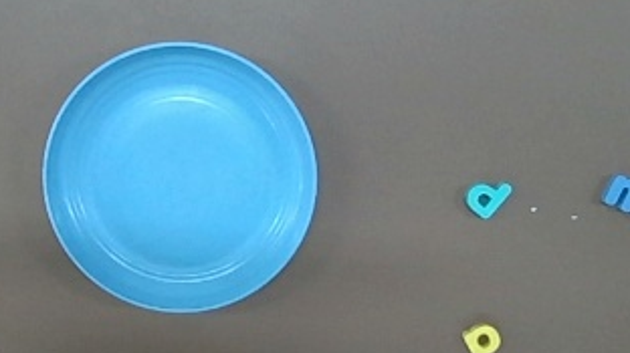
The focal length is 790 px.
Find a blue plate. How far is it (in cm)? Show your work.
Location: (182, 174)
Edges: (45, 177), (316, 177)
Size in pixels = 316 - 45 = 271 px
True size ≈ 19.5 cm
Depth = focal length · true size / size in pixels = 790 · 19.5 / 271 = 56.8 cm
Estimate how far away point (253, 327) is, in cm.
61.1
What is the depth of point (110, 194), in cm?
58.4
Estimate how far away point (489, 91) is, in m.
0.575
